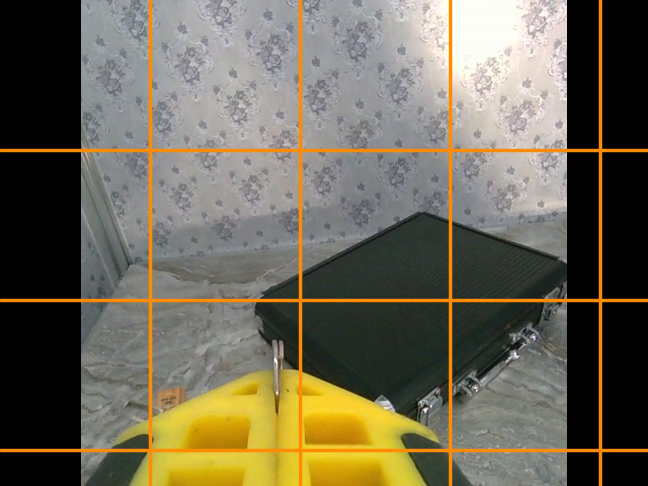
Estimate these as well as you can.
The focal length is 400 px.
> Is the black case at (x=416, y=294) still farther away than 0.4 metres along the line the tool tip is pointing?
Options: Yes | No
No
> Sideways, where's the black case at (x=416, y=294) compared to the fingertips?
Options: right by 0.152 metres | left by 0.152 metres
right by 0.152 metres
